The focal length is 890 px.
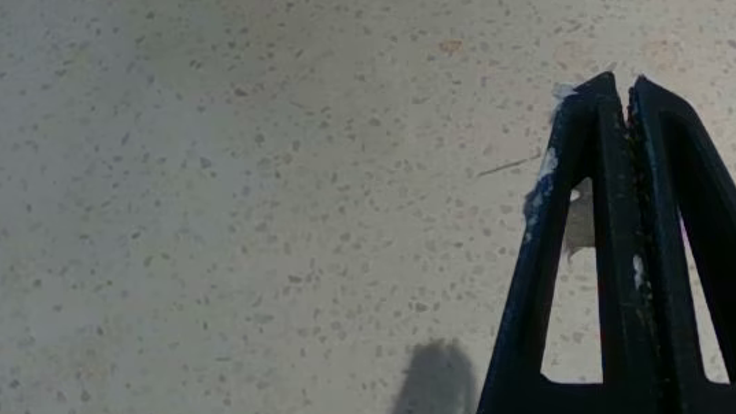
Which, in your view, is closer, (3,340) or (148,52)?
(3,340)

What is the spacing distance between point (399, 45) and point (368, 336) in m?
0.121

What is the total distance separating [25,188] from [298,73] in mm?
110

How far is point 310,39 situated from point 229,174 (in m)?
0.066

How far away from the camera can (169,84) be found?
0.372m

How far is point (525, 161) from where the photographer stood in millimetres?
331

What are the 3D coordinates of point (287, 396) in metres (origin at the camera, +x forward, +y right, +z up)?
(0.312, -0.025, -0.063)

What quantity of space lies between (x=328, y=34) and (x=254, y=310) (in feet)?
0.388

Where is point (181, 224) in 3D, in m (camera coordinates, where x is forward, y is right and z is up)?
(0.346, -0.067, -0.005)

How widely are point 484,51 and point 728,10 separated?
10.4cm

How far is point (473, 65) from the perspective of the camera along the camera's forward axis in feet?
1.156

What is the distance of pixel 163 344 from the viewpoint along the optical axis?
1.074ft

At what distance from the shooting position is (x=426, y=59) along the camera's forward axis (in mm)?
357

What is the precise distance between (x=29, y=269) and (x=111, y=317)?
0.125ft

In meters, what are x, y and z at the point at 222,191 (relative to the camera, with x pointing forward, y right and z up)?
(0.348, -0.053, 0.007)

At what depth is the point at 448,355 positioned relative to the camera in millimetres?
308

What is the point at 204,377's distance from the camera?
0.320m

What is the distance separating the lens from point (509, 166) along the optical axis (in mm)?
331

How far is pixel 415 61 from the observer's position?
357mm
